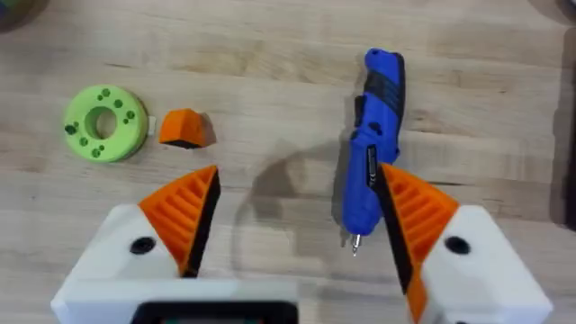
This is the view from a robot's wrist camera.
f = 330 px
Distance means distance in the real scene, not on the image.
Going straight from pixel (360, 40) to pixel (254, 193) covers 22 centimetres.
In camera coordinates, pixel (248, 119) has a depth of 39 centimetres.
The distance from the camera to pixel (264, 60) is 40 centimetres.
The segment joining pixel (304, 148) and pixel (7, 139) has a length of 35 centimetres.
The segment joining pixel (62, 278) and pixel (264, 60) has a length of 35 centimetres.
